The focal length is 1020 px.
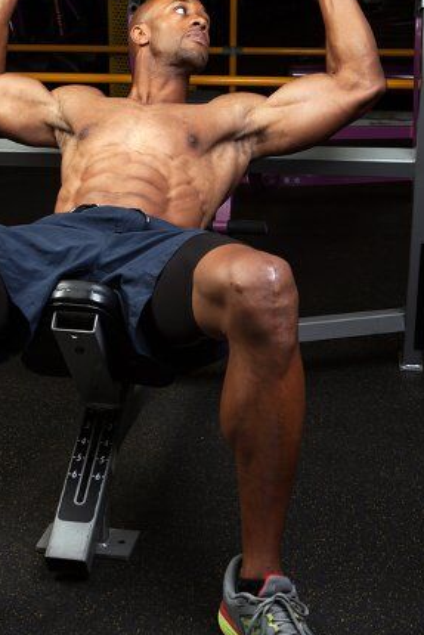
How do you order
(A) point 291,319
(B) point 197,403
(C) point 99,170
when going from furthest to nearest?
(B) point 197,403 → (C) point 99,170 → (A) point 291,319

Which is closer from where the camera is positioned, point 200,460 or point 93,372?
point 93,372

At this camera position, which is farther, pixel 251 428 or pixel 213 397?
pixel 213 397

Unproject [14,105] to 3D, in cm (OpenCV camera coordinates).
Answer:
(-38, -41, 192)

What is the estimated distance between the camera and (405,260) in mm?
3256

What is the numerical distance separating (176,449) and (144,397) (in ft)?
0.39

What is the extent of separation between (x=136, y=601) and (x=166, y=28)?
1046mm

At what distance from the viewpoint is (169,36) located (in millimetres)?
1906

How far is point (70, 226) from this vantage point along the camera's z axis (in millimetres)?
1613

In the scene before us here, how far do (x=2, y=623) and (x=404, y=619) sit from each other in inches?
21.9

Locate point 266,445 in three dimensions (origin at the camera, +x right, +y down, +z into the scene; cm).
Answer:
(7, 16, 132)

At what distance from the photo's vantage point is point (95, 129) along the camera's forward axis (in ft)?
6.21

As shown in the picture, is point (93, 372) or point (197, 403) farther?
point (197, 403)

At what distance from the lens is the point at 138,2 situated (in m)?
2.76

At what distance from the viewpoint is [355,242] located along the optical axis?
11.4ft

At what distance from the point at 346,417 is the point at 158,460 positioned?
433 mm

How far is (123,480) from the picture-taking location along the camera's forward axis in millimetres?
1858

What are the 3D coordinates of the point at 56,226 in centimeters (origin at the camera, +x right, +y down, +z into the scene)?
(-25, -14, 159)

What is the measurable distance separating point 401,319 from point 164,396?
560 mm

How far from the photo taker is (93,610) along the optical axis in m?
1.46

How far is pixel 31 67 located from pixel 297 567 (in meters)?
5.34

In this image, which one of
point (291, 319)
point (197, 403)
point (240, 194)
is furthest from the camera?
point (240, 194)

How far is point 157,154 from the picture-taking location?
5.98 feet
